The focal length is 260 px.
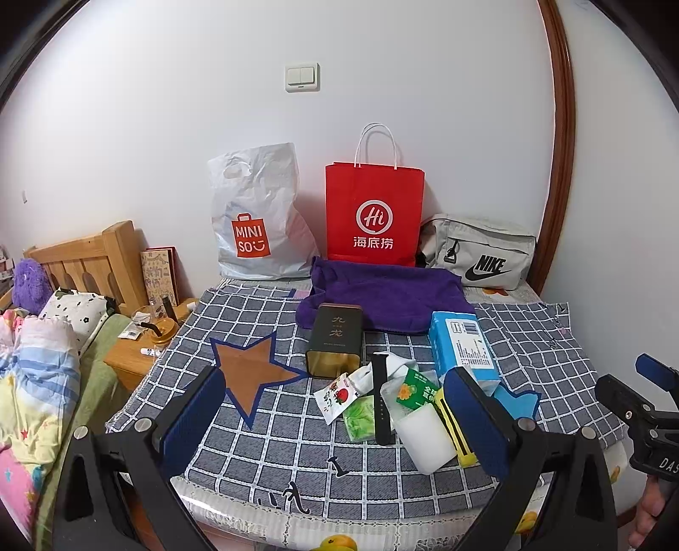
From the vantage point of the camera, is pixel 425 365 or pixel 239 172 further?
pixel 239 172

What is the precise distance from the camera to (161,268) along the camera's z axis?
30.85 inches

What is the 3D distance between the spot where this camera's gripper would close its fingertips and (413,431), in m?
0.205

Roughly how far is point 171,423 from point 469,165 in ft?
2.627

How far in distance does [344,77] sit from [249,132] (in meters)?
0.298

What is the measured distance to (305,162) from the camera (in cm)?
63.8

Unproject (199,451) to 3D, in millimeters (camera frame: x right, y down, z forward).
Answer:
(-179, 207, 264)

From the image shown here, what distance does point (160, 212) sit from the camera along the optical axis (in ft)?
2.378

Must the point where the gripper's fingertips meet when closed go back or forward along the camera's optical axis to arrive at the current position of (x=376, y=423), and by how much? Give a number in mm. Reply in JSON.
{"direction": "forward", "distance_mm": 171}

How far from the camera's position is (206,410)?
8.4cm

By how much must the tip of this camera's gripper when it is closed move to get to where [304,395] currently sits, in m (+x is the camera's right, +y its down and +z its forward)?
(-0.045, 0.116, 0.238)

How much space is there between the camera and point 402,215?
0.582 meters

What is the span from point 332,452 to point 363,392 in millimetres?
94

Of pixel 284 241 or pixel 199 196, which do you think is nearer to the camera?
pixel 284 241

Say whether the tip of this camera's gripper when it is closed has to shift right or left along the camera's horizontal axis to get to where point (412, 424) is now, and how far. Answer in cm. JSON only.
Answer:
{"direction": "right", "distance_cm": 9.0}

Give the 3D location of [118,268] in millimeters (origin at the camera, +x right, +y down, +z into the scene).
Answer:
(-799, -98, 711)

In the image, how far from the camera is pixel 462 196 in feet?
2.147

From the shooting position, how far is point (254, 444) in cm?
29.1

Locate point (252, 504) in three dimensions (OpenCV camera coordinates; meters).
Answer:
(-0.094, 0.240, 0.215)

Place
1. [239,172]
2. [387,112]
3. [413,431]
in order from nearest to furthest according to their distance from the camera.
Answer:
[413,431], [239,172], [387,112]

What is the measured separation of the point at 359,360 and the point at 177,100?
878mm

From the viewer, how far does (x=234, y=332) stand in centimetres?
47.9

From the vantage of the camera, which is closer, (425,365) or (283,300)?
(425,365)

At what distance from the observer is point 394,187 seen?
1.797 feet

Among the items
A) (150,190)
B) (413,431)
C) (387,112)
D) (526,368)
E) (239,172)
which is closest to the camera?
(413,431)

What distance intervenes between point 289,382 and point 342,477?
17.3cm

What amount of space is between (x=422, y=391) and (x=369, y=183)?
446 mm
